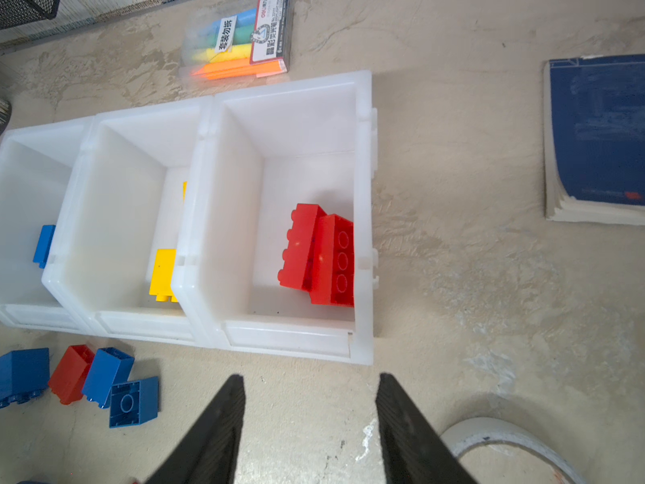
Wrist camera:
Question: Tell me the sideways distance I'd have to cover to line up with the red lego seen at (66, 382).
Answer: 0.233 meters to the left to line up with the red lego seen at (66, 382).

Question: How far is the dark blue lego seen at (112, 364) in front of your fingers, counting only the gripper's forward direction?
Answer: That'd be 0.118 meters.

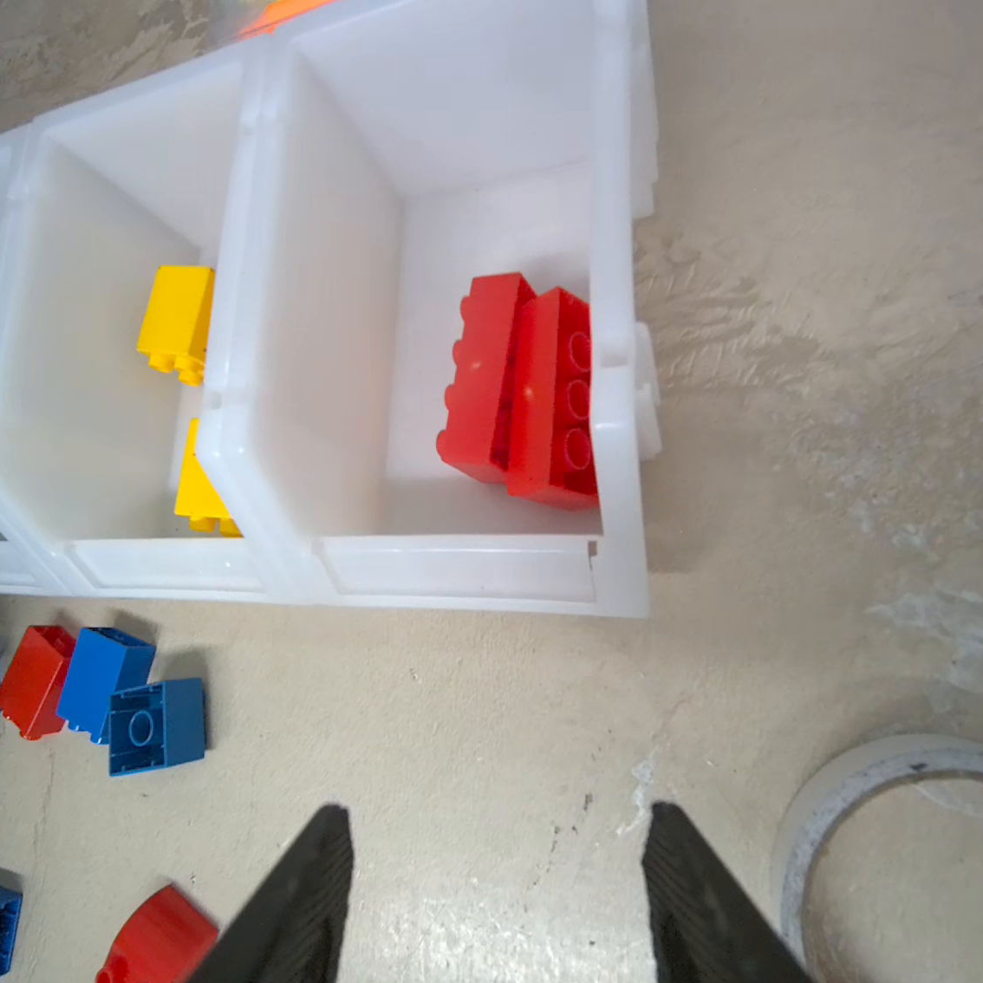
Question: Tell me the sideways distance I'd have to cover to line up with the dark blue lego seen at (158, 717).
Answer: 0.140 meters to the left to line up with the dark blue lego seen at (158, 717).

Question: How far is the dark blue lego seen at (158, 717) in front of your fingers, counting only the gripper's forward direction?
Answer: That'd be 0.122 meters.

